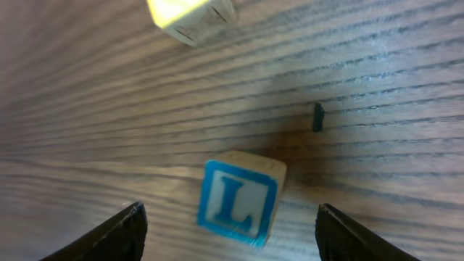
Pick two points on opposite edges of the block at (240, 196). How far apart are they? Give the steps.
Actual size ≈ 3.1 cm
Edge pixels: (202, 187), (277, 206)
Size in the image = sqrt((277 - 202)^2 + (206 - 187)^2) = 77 px
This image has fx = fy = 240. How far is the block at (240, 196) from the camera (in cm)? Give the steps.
Depth = focal length * actual size / size in the image = 240 * 3.1 / 77 = 9.7 cm
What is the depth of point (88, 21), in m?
0.155
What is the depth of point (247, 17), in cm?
12.0
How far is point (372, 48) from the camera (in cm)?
10.2
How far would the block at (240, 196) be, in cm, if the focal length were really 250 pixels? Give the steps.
Depth = focal length * actual size / size in the image = 250 * 3.1 / 77 = 10.1 cm
